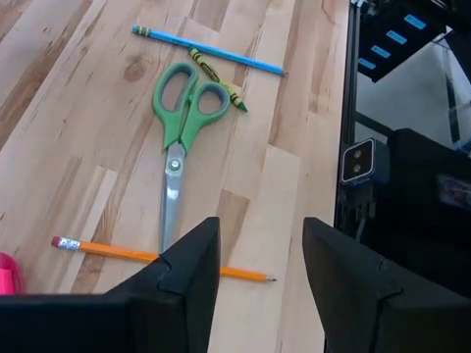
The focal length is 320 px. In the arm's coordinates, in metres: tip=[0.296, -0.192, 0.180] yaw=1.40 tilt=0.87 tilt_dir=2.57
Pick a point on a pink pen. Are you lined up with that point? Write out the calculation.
Pink pen: pixel (9, 285)
Going straight down, the gripper lands at: (156, 286)
Error right in the image ≈ -0.100 m
Error up in the image ≈ -0.006 m
Image right, in the arm's axes = (cos(yaw), sin(yaw)) = (cos(1.40), sin(1.40)) = (0.170, 0.985)
Image up, in the arm's axes = (-sin(yaw), cos(yaw)) = (-0.985, 0.170)
Move = error right · image right + error up · image up = -0.100 · (0.170, 0.985) + (-0.006) · (-0.985, 0.170) = (-0.011, -0.100) m
Target = tip + move = (0.296, -0.192) + (-0.011, -0.100) = (0.285, -0.292) m
Length of the move = √((-0.011)² + (-0.100)²) = 0.101 m
Lined up (within 0.02 m)? 0.101 ≥ 0.02, so no
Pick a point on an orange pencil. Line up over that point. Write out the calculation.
Orange pencil: pixel (63, 243)
Going straight down, the gripper lands at: (156, 286)
Error right in the image ≈ -0.073 m
Error up in the image ≈ 0.026 m
Image right, in the arm's axes = (cos(yaw), sin(yaw)) = (cos(1.40), sin(1.40)) = (0.170, 0.985)
Image up, in the arm's axes = (-sin(yaw), cos(yaw)) = (-0.985, 0.170)
Move = error right · image right + error up · image up = -0.073 · (0.170, 0.985) + 0.026 · (-0.985, 0.170) = (-0.038, -0.067) m
Target = tip + move = (0.296, -0.192) + (-0.038, -0.067) = (0.258, -0.259) m
Length of the move = √((-0.038)² + (-0.067)²) = 0.077 m
Lined up before the move (within 0.02 m)? 0.077 ≥ 0.02, so no
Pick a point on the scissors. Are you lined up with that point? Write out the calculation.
Scissors: pixel (181, 127)
Going straight down, the gripper lands at: (156, 286)
Error right in the image ≈ 0.005 m
Error up in the image ≈ 0.146 m
Image right, in the arm's axes = (cos(yaw), sin(yaw)) = (cos(1.40), sin(1.40)) = (0.170, 0.985)
Image up, in the arm's axes = (-sin(yaw), cos(yaw)) = (-0.985, 0.170)
Move = error right · image right + error up · image up = 0.005 · (0.170, 0.985) + 0.146 · (-0.985, 0.170) = (-0.143, 0.030) m
Target = tip + move = (0.296, -0.192) + (-0.143, 0.030) = (0.153, -0.162) m
Length of the move = √((-0.143)² + 0.030²) = 0.146 m
Lined up (within 0.02 m)? 0.146 ≥ 0.02, so no
